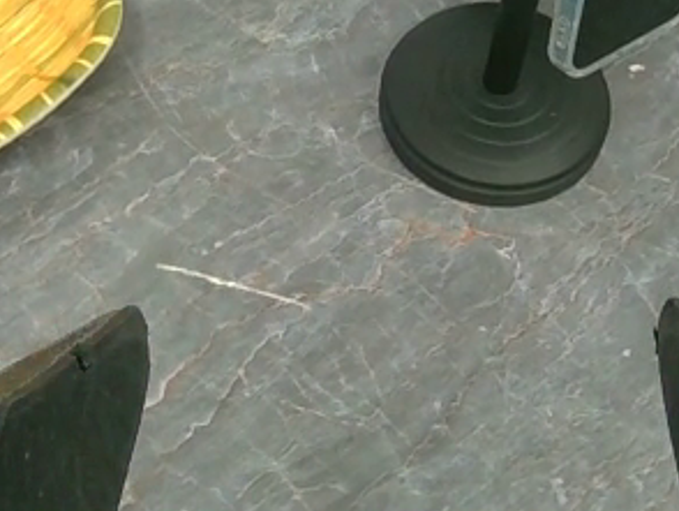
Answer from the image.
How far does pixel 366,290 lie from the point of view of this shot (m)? 0.40m.
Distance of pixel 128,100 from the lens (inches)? 17in.
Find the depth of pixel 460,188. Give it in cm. 41cm.
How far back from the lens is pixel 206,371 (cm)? 38cm.
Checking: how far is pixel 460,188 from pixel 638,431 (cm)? 13cm.
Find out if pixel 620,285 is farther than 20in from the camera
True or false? False.
